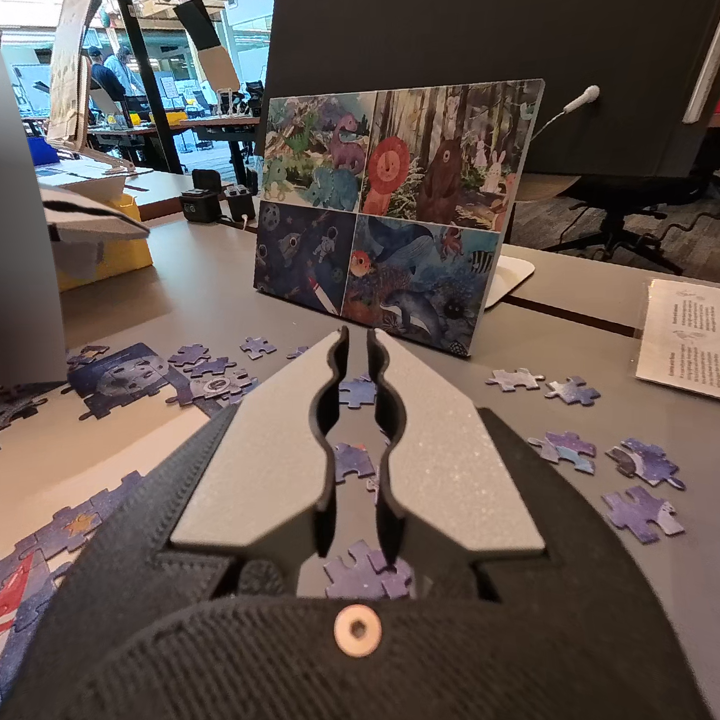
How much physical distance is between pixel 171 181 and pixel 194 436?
1254 millimetres

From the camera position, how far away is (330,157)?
1.347 ft

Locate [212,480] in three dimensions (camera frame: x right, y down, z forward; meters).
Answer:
(-0.029, 0.024, 0.074)

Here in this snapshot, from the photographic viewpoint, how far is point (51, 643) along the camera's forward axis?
2.01 inches

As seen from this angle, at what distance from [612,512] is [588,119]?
0.943 ft

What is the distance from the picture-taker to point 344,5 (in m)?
0.404

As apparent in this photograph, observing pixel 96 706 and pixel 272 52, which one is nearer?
pixel 96 706

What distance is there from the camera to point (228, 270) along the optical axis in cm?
57.9

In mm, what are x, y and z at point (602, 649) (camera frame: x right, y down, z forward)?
(33, 39, 51)

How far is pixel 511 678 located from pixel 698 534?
24.4 centimetres

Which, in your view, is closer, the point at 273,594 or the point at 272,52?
the point at 273,594

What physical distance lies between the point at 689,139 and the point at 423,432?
33.1 cm

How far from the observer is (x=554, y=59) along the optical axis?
1.001 ft

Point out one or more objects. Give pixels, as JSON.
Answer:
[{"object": "yellow box", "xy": [111, 255]}]

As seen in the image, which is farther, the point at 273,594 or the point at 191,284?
the point at 191,284

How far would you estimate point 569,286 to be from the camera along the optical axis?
463 millimetres

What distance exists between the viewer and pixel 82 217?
320 mm

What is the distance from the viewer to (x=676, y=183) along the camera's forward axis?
169.6 centimetres
